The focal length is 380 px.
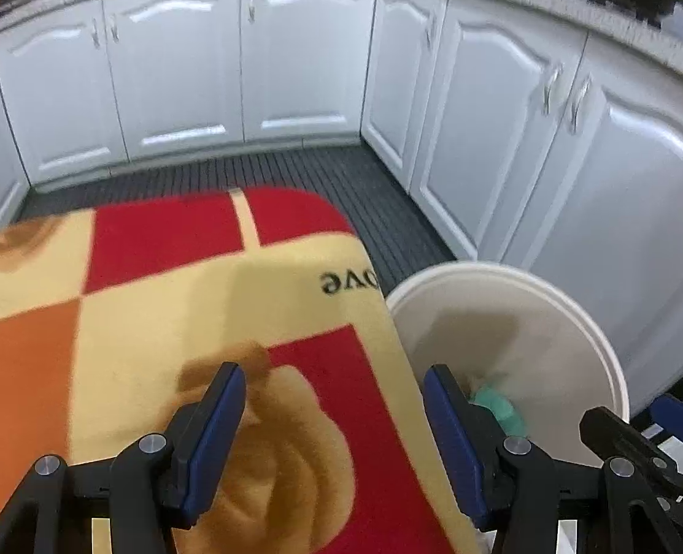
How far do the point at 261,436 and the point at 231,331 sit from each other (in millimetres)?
69

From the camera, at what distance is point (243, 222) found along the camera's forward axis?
0.955 feet

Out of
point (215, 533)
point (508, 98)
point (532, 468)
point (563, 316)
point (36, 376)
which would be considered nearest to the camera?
point (532, 468)

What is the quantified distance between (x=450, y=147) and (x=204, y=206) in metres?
0.776

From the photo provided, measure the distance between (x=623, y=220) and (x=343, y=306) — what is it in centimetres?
50.9

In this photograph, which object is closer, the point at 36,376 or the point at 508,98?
the point at 36,376

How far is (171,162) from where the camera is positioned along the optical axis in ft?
4.257

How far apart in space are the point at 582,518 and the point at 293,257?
0.772 feet

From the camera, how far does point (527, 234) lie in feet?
2.312

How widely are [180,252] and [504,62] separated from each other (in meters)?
0.726

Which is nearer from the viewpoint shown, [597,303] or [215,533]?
[215,533]

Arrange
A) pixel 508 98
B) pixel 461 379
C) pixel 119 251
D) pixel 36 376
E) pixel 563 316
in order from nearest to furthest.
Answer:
1. pixel 36 376
2. pixel 119 251
3. pixel 563 316
4. pixel 461 379
5. pixel 508 98

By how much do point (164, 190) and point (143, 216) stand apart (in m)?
1.040

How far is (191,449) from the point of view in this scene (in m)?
0.074

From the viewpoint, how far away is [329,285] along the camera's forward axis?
252 mm

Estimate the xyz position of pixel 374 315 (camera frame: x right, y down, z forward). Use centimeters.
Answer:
(2.1, 2.4, 24.1)

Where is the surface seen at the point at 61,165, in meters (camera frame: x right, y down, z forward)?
(-1.065, -0.433, 1.106)

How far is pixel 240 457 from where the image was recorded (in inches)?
6.61

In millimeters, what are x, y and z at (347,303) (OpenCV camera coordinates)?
(4, 17, 243)

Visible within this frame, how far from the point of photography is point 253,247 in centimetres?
27.0

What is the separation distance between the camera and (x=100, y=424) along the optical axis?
166mm

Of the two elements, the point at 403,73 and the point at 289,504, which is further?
the point at 403,73

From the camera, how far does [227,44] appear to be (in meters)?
1.052
